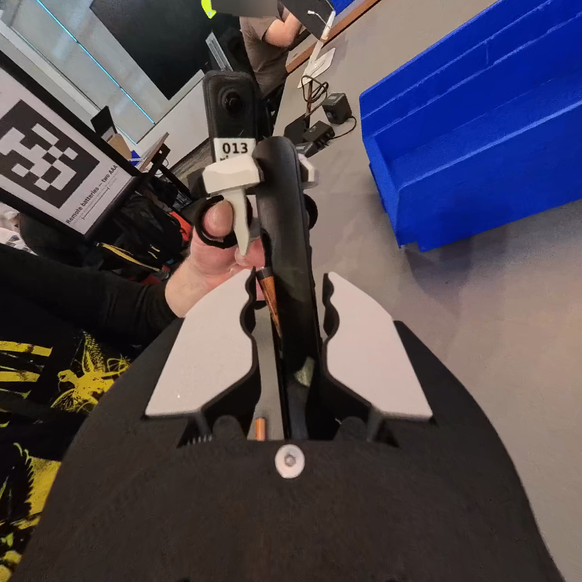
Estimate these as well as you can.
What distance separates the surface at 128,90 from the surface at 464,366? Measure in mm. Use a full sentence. The surface at 464,366 lies at a distance from the surface at 128,90 of about 6075 mm.
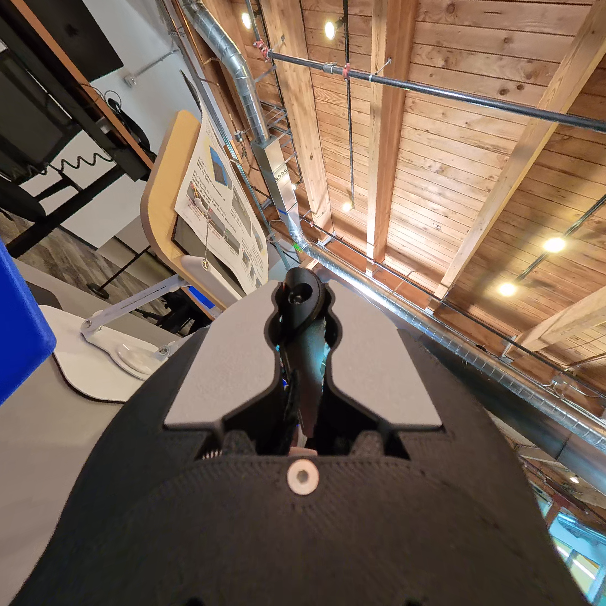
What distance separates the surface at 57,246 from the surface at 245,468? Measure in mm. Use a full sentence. The surface at 245,468 lies at a distance from the surface at 57,246 of about 4184 mm.
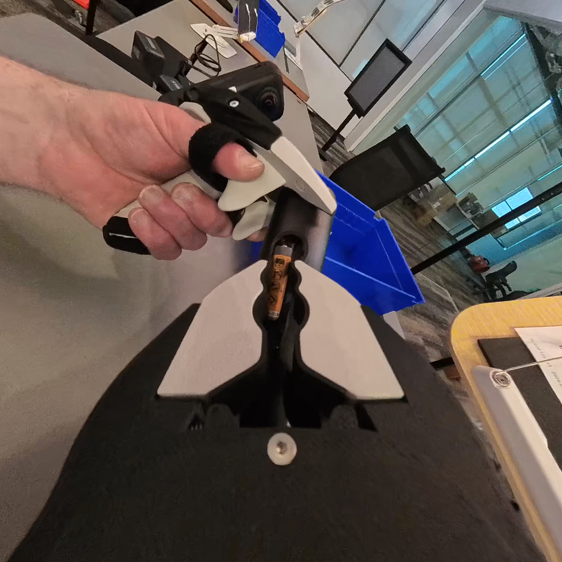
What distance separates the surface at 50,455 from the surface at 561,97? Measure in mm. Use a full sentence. The surface at 561,97 lies at a distance from the surface at 50,455 of about 6771 mm.
